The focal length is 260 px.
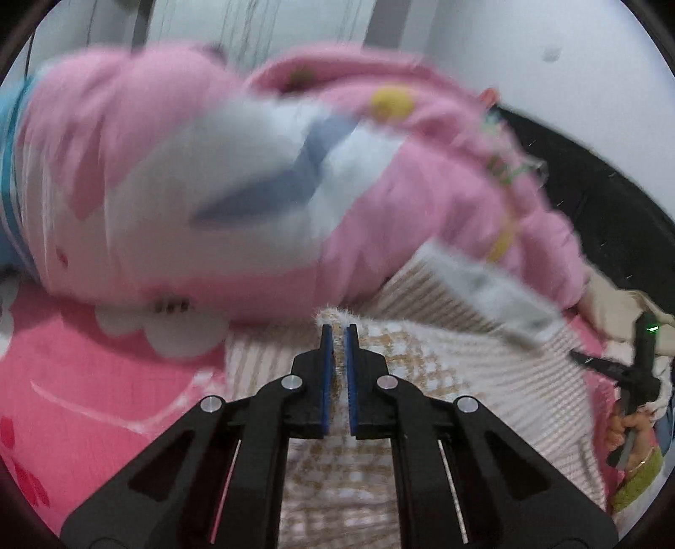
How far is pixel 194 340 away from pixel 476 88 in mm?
1928

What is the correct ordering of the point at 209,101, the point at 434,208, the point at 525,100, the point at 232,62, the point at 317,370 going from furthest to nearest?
the point at 232,62, the point at 525,100, the point at 434,208, the point at 209,101, the point at 317,370

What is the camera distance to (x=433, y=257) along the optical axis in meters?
0.223

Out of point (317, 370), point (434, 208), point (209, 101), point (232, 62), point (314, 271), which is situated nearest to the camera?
point (317, 370)

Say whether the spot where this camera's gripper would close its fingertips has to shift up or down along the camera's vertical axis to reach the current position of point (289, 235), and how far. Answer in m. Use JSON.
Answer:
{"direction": "up", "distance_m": 0.060}

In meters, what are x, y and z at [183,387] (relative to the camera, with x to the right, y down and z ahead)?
(-0.149, 0.113, 0.198)

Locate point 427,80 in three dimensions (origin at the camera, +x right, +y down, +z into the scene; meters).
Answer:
(0.138, -0.298, 0.313)

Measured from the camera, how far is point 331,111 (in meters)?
0.245

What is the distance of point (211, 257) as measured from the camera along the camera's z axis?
18.0 centimetres

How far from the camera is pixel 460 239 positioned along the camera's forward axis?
0.261m

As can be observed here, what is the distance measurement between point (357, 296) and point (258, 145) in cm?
15.7

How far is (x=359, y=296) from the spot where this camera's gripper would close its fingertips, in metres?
0.115

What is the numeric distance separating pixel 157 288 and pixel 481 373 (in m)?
0.297

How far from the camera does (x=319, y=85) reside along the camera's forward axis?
1.087 ft

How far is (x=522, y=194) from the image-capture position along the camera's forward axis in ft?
0.961

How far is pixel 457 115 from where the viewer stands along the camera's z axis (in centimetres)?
27.0

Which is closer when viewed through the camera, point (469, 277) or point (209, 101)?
point (209, 101)

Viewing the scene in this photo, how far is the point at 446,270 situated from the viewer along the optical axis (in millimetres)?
227

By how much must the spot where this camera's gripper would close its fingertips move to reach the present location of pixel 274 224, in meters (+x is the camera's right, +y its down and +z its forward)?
(-0.046, -0.067, 0.050)

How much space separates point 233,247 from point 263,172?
5.8 centimetres

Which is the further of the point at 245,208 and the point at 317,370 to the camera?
the point at 245,208

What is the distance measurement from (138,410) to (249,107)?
280 mm

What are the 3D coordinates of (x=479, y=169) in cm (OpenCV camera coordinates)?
(17.7, -12.7, 27.9)

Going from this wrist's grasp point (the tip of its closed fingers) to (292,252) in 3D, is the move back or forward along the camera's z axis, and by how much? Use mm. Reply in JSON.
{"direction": "forward", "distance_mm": 64}

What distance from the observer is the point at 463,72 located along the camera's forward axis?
1323mm

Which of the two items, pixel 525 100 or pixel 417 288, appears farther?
pixel 525 100

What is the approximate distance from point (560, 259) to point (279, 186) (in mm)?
435
